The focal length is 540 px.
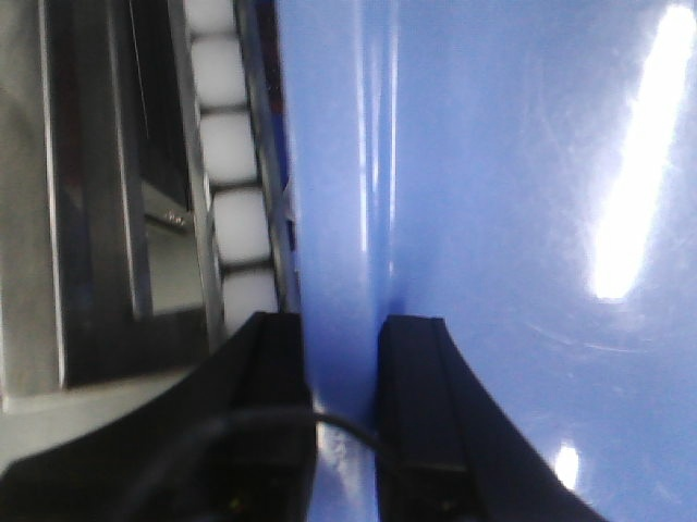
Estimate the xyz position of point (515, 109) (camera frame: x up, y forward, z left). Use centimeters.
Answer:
(3.2, 13.6, -4.5)

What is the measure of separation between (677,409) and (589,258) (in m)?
0.053

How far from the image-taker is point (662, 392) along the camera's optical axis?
0.499 feet

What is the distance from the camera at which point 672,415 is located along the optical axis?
154 millimetres

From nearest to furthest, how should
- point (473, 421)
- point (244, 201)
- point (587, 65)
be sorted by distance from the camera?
point (473, 421) → point (587, 65) → point (244, 201)

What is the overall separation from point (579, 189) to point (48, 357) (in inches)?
7.65

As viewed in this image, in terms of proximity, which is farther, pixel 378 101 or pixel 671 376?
pixel 671 376

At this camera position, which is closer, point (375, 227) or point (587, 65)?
point (375, 227)

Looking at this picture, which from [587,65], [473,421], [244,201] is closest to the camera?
[473,421]

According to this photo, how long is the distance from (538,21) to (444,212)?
0.052m

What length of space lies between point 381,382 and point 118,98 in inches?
8.33

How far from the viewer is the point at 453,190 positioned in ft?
0.468

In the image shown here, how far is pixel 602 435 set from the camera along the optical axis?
0.153 meters

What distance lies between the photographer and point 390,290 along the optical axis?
146 mm

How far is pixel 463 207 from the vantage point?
0.470 ft

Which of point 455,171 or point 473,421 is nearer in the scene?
point 473,421

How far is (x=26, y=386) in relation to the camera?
206 mm

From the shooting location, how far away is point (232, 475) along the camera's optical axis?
0.071 metres

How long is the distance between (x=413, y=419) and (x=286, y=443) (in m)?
0.018

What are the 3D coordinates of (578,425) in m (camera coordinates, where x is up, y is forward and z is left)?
(-0.054, 0.154, -0.069)

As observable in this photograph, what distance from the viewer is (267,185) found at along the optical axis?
228 mm

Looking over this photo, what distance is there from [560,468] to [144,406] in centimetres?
12.8

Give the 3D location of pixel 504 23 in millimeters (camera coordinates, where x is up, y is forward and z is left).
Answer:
(53, 135, -42)
